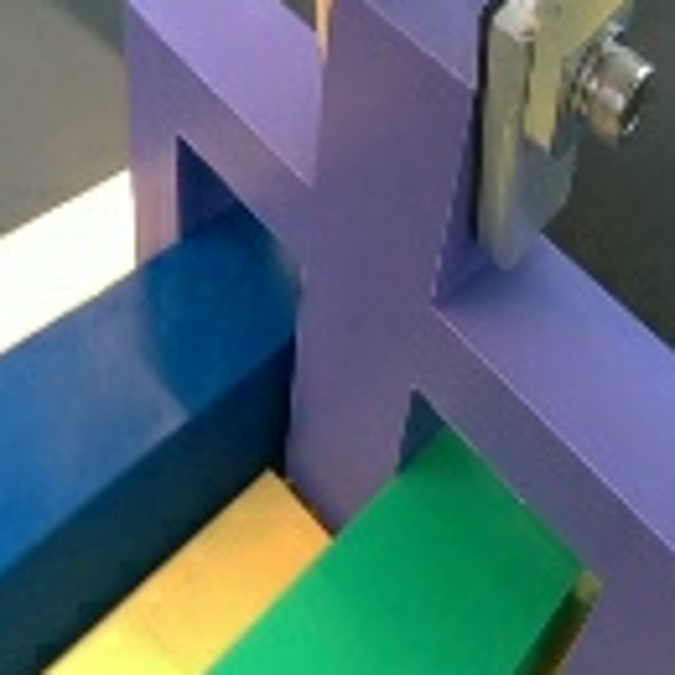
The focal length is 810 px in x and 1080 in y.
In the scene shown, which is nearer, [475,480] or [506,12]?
[506,12]

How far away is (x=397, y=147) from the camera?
13.3 cm

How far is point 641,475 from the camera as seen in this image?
0.126 meters

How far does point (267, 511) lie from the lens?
0.190 m

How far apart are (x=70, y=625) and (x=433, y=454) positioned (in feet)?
0.255

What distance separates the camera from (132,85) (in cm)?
19.0

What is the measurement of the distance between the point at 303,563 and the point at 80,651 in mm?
48

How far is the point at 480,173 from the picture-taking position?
130 millimetres

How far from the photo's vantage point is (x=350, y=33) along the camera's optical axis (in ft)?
0.435

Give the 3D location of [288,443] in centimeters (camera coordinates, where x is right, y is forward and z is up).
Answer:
(-1.1, 19.4, -1.9)

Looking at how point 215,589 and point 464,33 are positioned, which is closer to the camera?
point 464,33

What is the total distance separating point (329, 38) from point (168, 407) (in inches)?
2.67

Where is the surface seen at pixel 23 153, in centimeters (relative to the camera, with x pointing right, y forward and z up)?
(-13.2, 34.9, 5.9)

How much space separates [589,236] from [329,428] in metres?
0.155

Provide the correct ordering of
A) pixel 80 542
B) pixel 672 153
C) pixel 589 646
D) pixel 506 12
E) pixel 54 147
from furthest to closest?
pixel 54 147
pixel 672 153
pixel 80 542
pixel 589 646
pixel 506 12

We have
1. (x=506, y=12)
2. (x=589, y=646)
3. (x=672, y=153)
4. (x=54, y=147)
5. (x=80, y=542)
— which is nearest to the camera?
(x=506, y=12)

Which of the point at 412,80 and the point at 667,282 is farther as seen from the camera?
the point at 667,282

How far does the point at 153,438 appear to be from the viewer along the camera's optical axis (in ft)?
0.541

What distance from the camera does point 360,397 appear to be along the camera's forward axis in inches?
6.49

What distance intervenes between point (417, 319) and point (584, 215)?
0.558 feet

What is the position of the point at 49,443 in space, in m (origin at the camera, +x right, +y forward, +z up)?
(-0.056, 0.162, -0.015)

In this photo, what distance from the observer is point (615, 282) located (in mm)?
289
